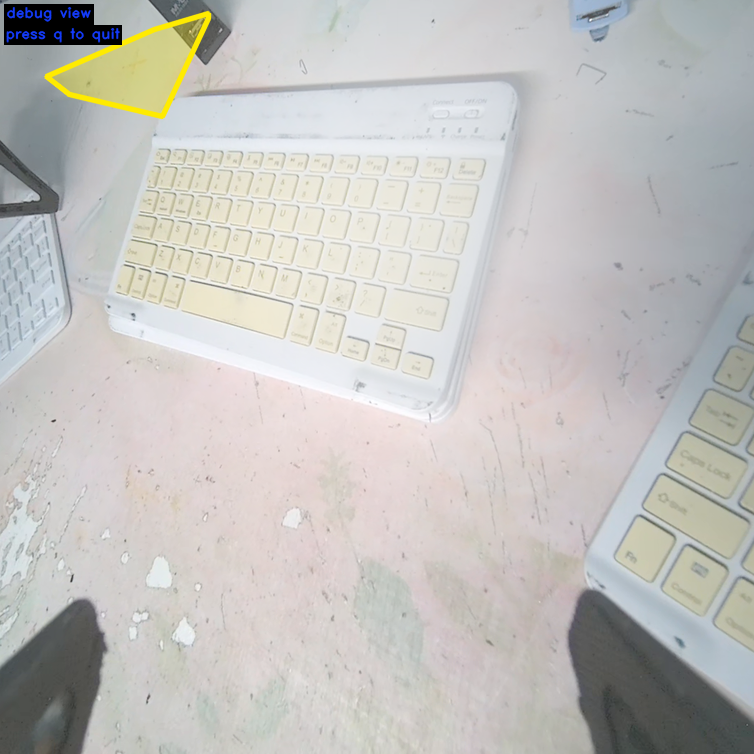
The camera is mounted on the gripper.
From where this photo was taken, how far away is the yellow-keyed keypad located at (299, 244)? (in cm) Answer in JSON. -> {"result_cm": 26.9}
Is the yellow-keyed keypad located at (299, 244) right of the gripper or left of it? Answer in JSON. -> {"result": "left"}
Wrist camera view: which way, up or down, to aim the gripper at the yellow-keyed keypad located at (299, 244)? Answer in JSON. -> {"result": "up"}
